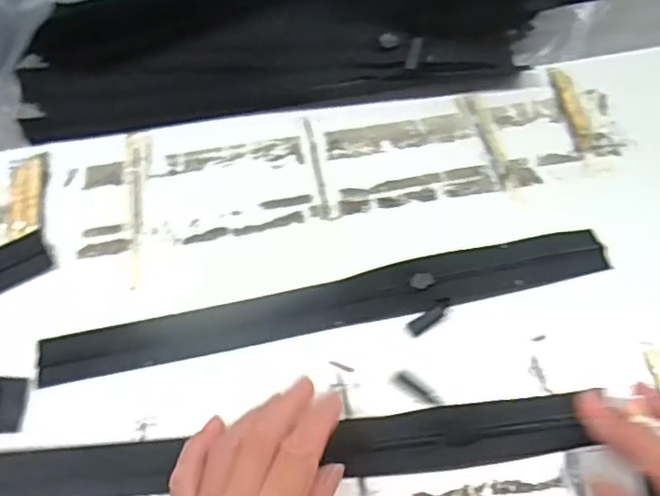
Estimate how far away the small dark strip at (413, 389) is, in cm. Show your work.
Endpoints: (395, 373), (441, 403)
Actual size ≈ 3.2 cm
Size in pixels = sqrt((441 - 395)^2 + (403 - 373)^2) = 55 px
Focal length ≈ 670 px
Distance from the camera = focal length * actual size / size in pixels = 670 * 3.2 / 55 = 39.0 cm
